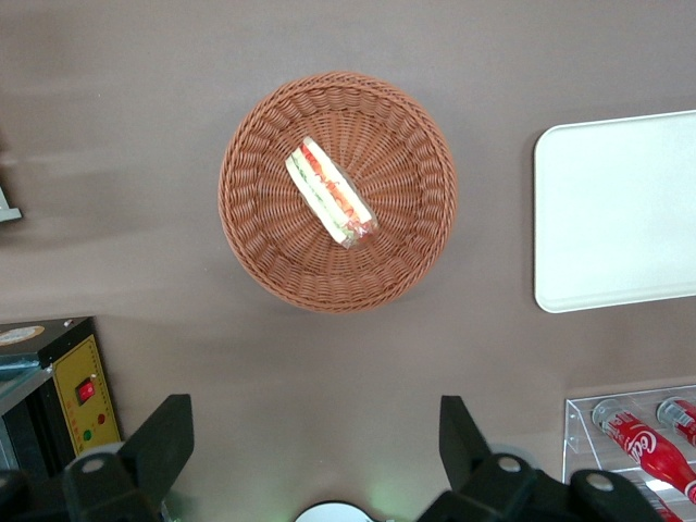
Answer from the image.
Input: fingertips—the round reddish-brown wicker basket at (261, 218) distance?
Output: 42.9 centimetres
